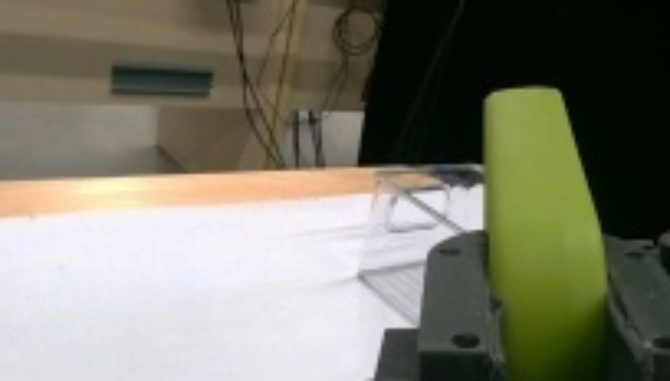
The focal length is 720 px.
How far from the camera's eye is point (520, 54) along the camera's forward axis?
1573mm

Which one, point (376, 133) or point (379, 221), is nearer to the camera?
point (379, 221)

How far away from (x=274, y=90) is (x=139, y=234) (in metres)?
1.322

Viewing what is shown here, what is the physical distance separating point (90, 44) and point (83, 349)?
1267 millimetres

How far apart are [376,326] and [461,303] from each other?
337 millimetres

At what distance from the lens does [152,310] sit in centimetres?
39.4

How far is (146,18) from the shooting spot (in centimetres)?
154.9

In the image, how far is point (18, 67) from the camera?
1.477m

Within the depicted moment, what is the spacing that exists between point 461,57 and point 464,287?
1492 mm

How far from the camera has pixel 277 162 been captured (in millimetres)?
1867

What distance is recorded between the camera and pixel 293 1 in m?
1.692

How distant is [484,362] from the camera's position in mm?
75

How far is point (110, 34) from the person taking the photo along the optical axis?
1530 mm

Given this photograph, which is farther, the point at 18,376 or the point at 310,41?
the point at 310,41

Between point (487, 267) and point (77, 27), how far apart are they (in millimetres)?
1517

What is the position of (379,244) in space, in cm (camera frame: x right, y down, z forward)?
(2.9, 3.4, 45.3)

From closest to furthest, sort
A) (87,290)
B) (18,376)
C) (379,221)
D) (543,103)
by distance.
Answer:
(543,103) < (18,376) < (87,290) < (379,221)

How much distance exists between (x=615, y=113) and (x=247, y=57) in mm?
826

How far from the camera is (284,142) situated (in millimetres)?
1861

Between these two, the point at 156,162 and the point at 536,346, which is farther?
the point at 156,162

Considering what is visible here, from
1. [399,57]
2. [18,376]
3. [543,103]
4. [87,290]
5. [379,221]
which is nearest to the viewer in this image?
[543,103]

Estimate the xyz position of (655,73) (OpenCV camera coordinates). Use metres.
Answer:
(0.612, -0.228, 1.306)

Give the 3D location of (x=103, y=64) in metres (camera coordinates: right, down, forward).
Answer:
(-0.449, -0.247, 1.550)
